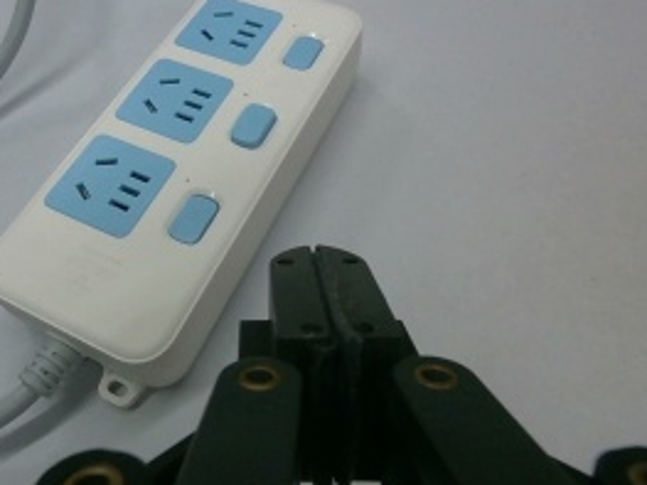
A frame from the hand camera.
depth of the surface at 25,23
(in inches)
~10.0 inches
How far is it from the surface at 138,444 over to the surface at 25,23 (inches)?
~8.5 inches
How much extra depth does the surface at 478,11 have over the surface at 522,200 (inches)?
~2.2 inches
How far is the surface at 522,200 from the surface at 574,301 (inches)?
~1.7 inches
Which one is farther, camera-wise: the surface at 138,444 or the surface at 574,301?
the surface at 574,301
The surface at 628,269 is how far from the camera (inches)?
~7.9 inches
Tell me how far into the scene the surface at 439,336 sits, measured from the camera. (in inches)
~7.2 inches
